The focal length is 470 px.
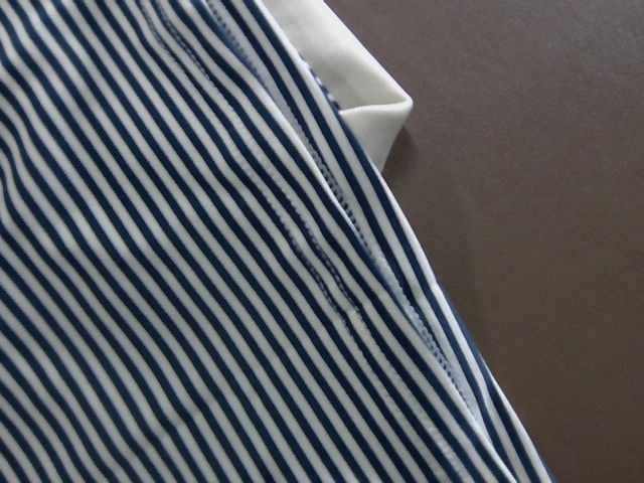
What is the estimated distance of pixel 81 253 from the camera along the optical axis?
155 millimetres

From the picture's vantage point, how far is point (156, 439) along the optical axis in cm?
15.1

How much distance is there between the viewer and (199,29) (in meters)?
0.16

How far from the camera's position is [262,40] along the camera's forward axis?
0.16 metres

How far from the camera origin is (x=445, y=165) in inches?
6.48

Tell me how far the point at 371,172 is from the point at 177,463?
0.371 ft

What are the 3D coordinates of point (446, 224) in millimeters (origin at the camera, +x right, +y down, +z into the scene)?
(43, -5, 163)

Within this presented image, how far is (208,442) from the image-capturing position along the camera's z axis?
15.1 cm

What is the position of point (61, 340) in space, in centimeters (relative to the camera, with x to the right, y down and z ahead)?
(-8.7, 3.4, 15.5)

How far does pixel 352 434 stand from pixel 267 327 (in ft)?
0.14

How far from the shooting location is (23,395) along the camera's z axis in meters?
0.15

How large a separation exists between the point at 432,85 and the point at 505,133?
3.1 cm

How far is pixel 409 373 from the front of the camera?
0.15m

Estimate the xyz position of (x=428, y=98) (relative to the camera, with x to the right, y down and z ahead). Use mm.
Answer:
(38, -51, 167)

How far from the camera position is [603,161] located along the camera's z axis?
16.4 centimetres

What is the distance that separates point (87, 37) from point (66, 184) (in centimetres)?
5.1

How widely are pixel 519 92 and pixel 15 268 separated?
0.18m
